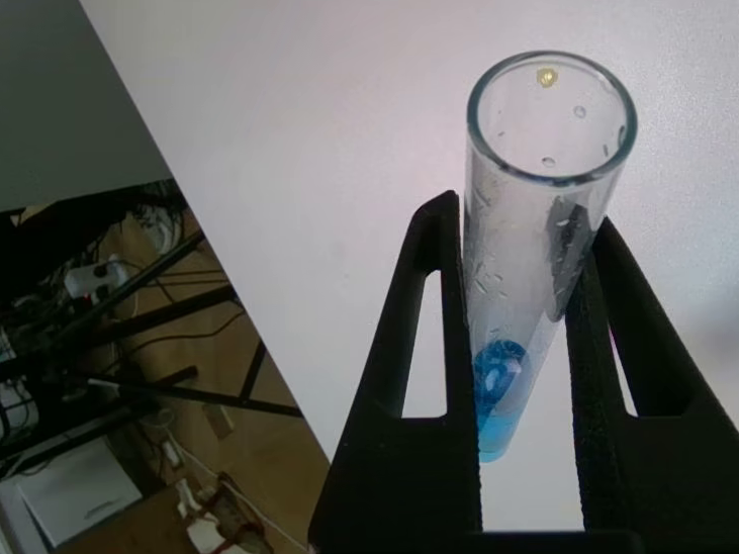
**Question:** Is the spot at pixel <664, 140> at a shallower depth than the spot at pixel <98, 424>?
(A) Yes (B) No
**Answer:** A

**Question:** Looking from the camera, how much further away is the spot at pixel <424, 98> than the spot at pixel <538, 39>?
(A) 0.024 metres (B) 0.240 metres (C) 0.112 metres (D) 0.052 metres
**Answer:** D

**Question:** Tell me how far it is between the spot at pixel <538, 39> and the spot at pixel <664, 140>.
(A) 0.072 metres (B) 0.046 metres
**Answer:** A

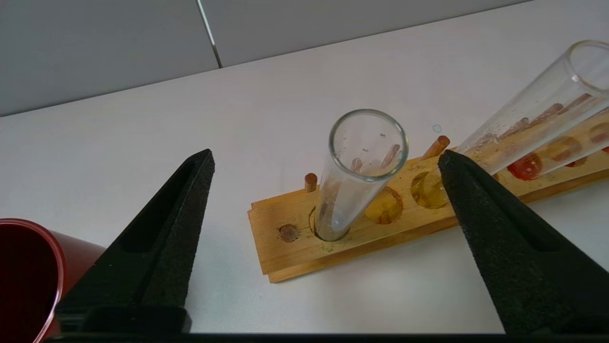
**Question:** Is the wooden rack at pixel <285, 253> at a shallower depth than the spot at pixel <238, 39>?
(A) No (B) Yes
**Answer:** B

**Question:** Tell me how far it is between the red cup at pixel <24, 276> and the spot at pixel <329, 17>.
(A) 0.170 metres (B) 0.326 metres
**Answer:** B

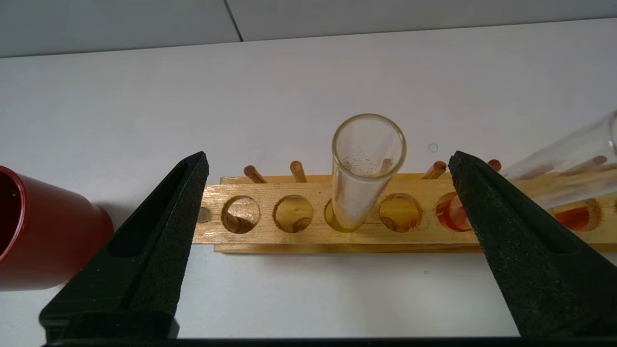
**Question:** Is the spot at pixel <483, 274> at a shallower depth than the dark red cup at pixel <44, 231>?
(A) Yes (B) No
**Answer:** B

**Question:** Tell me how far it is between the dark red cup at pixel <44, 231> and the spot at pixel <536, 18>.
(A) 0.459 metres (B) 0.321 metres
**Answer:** A

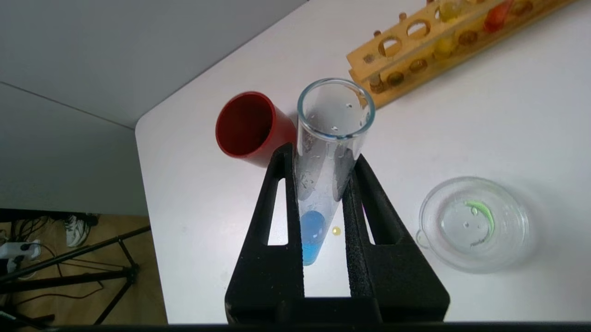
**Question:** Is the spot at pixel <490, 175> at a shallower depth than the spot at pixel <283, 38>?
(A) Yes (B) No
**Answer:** A

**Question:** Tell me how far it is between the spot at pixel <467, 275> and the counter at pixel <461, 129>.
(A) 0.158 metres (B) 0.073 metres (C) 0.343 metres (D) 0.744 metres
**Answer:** A

